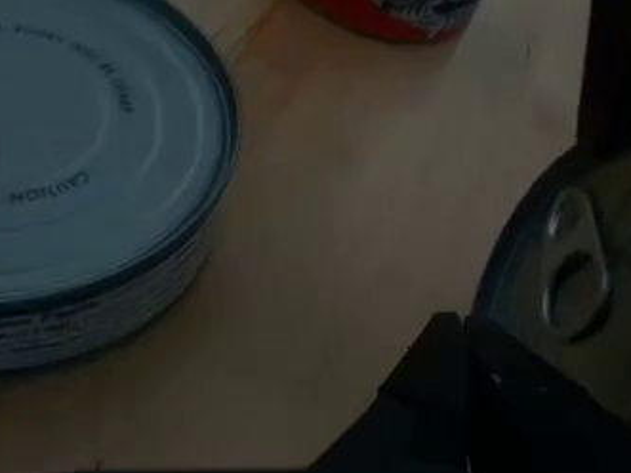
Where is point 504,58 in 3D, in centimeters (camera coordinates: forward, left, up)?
(22.3, -7.0, 6.7)

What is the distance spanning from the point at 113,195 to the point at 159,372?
0.127 ft

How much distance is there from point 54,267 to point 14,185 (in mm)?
17

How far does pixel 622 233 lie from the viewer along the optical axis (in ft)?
0.31

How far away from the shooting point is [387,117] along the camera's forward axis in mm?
190

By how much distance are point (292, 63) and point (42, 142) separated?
0.09m

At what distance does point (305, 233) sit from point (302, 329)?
0.03m

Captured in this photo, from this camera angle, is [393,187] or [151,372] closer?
[151,372]

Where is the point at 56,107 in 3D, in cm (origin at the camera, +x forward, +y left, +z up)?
(12.4, 4.8, 2.4)

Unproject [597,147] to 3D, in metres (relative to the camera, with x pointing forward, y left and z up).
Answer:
(0.103, -0.050, 0.016)

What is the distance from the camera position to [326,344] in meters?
0.14

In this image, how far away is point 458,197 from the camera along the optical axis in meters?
0.18

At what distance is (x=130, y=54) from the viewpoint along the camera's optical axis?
134mm

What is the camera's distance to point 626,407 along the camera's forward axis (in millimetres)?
83

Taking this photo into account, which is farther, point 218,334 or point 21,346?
point 218,334

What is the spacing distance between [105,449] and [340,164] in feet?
0.30

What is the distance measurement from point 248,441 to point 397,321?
0.150 feet

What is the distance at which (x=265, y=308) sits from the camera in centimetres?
14.6

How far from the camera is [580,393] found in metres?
0.07

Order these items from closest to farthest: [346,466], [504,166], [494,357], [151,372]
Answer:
[346,466], [494,357], [151,372], [504,166]

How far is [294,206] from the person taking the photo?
16.4 centimetres

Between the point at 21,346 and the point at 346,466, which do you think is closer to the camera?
the point at 346,466

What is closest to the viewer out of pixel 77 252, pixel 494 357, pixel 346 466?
pixel 346 466
